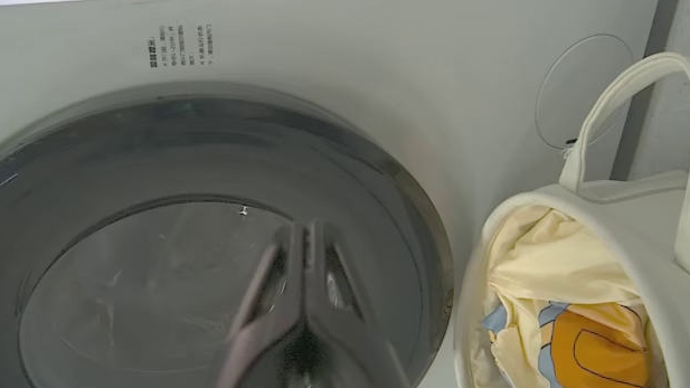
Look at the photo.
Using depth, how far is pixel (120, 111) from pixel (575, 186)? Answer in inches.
13.3 in
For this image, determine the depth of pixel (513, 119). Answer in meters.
0.520 m
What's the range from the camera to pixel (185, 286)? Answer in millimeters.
525 mm
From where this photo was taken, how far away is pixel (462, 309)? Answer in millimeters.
574 mm
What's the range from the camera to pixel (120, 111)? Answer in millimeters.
358 mm
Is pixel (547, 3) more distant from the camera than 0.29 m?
yes
